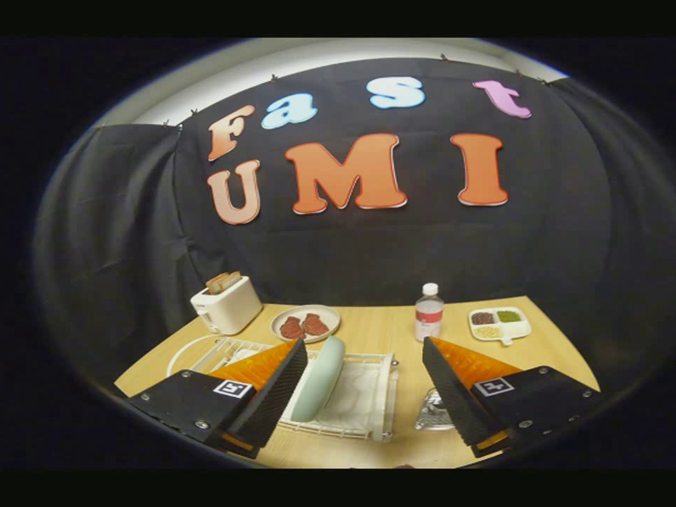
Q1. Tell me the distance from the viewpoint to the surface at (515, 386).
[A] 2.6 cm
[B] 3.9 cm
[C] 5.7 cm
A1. C

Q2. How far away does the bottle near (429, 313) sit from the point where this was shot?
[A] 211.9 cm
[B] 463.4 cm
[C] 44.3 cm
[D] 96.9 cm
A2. C

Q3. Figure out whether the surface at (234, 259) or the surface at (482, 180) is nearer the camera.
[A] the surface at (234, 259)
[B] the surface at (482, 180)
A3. B

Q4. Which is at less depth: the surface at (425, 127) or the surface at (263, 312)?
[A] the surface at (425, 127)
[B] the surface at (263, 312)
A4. A

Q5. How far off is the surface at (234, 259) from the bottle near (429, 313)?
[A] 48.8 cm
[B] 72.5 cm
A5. B

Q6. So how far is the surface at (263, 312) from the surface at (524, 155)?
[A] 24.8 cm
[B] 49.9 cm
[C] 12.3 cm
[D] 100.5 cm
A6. D

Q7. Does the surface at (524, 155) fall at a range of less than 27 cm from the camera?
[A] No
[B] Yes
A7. A

